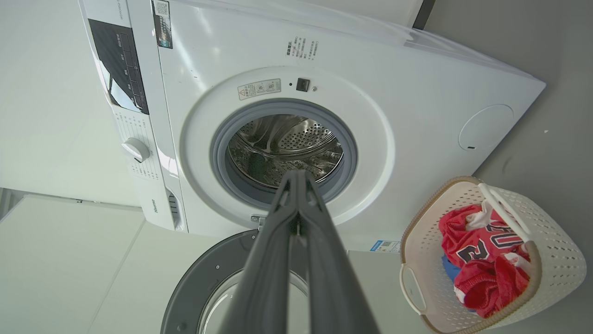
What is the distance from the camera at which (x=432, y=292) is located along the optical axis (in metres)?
0.528

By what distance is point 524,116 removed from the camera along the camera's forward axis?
18.45 inches

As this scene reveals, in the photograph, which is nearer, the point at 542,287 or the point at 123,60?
the point at 542,287

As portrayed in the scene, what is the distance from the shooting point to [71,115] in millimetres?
1159

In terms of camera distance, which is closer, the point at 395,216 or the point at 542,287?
the point at 542,287

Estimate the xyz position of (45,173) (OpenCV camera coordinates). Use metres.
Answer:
(-1.629, 0.055, 1.432)

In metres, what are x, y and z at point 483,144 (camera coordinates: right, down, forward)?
(0.418, -0.045, 0.492)

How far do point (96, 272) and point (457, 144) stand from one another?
1.748m

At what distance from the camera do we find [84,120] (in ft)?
3.870

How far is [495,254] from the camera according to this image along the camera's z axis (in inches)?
16.03

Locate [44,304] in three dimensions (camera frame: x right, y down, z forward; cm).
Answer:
(-124.6, 69.8, 106.0)

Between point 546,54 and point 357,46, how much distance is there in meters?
0.423

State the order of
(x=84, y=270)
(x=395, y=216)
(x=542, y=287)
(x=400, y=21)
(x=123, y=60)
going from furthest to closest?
(x=84, y=270) > (x=400, y=21) > (x=395, y=216) > (x=123, y=60) > (x=542, y=287)

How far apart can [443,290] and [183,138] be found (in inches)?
27.40

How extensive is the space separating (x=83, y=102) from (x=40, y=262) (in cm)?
94.7

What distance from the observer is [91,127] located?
120.5cm

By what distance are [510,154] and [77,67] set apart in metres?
1.609

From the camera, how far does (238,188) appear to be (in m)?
0.605

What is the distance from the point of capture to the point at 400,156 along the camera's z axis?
0.508 m

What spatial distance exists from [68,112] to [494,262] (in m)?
1.771

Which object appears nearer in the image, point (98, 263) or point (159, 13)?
point (159, 13)

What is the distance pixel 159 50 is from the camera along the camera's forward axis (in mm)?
368

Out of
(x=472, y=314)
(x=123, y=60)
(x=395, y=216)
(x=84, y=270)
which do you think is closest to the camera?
(x=123, y=60)
